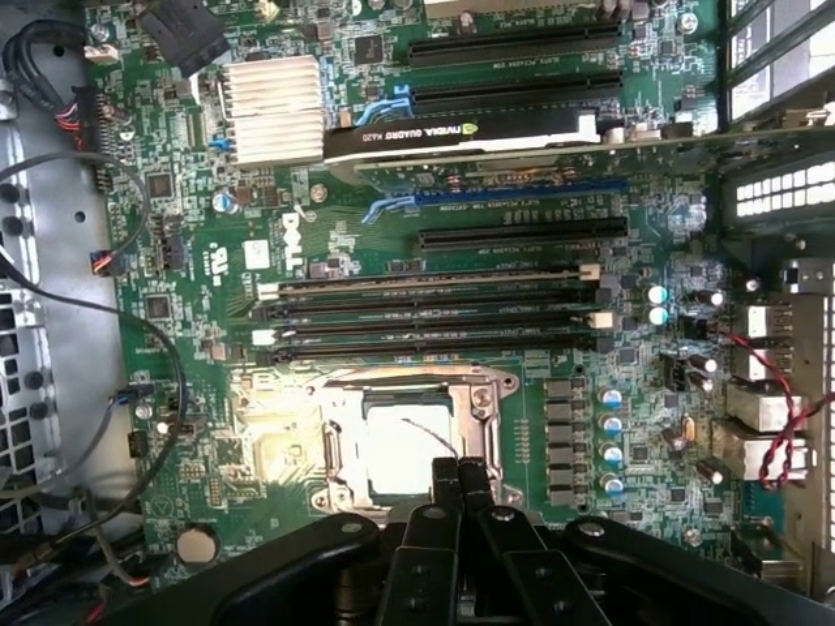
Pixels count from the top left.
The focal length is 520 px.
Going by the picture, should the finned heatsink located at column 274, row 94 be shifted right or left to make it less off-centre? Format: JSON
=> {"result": "right"}
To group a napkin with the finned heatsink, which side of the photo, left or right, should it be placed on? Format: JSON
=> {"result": "left"}
